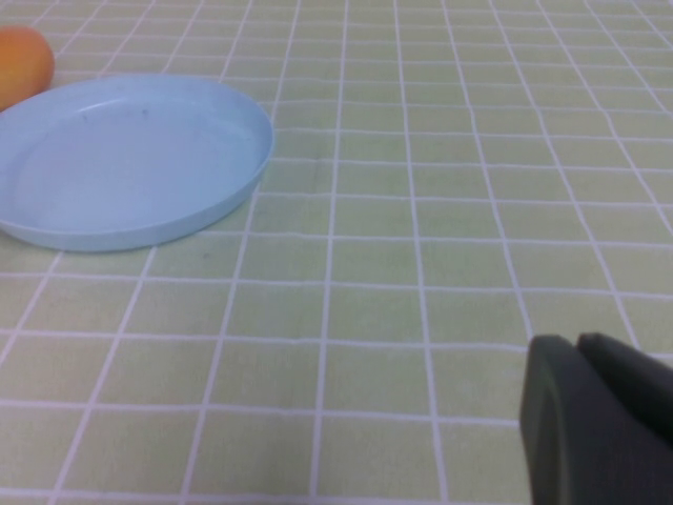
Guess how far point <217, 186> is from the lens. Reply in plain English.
Measured from the camera, point <217, 186> is 0.405 metres away.
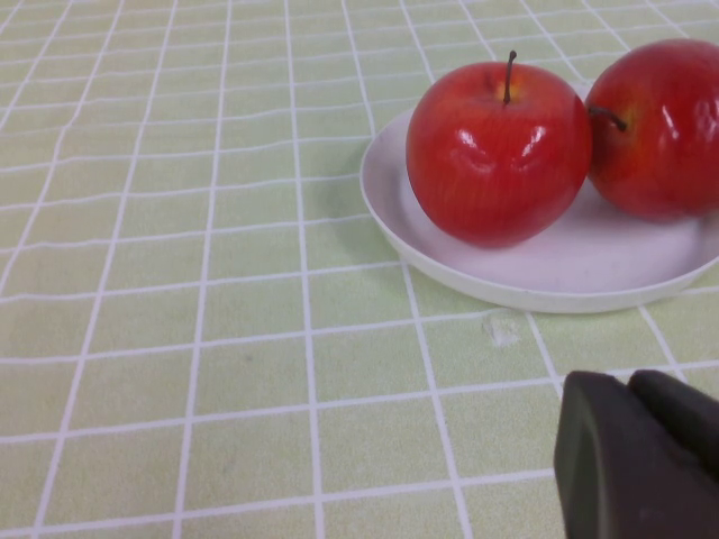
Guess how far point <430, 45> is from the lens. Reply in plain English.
Measured from the camera, point <430, 45> is 0.499 metres away.
